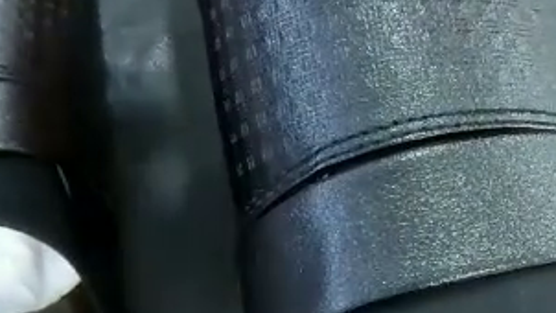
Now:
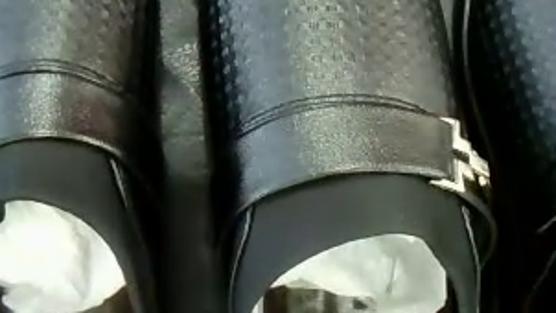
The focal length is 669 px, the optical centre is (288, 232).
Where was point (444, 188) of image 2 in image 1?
moved
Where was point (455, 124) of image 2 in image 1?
moved
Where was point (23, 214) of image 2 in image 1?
out of view
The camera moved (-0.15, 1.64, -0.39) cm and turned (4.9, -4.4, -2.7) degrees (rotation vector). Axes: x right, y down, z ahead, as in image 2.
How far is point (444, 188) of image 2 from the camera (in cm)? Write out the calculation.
In image 1: it moved, so can't triangulate
Depth by eye ≈ 17.0 cm
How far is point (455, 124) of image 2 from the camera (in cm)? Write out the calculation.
In image 1: it moved, so can't triangulate
Depth by eye ≈ 17.9 cm
